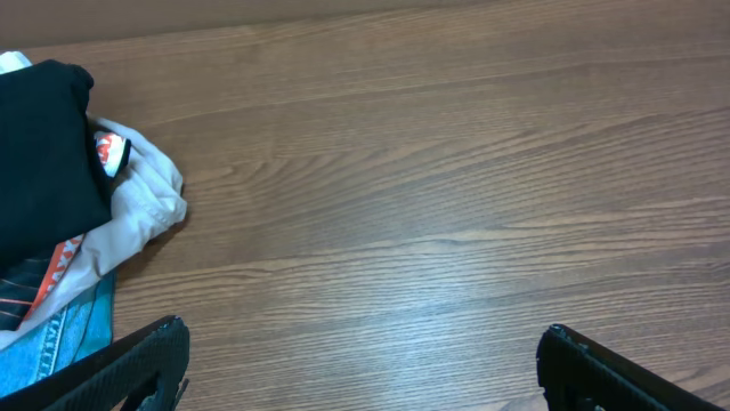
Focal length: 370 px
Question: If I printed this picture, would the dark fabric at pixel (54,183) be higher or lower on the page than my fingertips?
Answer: The dark fabric at pixel (54,183) is higher in the picture.

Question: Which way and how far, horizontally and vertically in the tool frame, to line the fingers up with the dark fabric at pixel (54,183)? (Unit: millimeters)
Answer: Shift 224 millimeters to the left and 29 millimeters down.

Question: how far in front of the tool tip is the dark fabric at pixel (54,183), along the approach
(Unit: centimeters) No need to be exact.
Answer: About 17 centimeters along the axis.

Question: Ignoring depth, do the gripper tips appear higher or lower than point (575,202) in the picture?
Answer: In the picture, the gripper tips appear lower than point (575,202).

